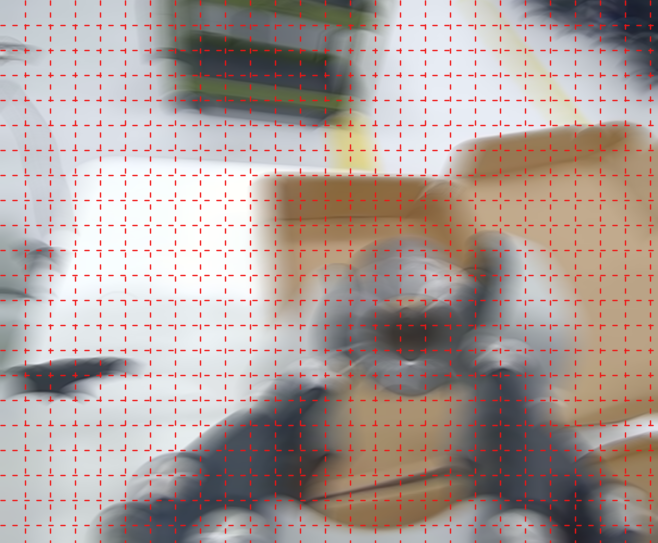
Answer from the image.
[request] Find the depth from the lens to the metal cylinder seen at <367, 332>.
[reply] 10.8 cm
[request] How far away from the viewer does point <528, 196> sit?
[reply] 44.2 cm
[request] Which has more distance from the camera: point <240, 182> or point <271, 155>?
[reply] point <271, 155>
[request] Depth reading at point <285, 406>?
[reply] 8.4 cm
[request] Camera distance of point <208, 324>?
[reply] 40.7 cm
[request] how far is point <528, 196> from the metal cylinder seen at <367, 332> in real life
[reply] 41.8 cm
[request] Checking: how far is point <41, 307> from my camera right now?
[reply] 39.9 cm
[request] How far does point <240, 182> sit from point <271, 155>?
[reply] 96.6 cm
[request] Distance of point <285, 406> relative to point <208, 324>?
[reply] 34.1 cm
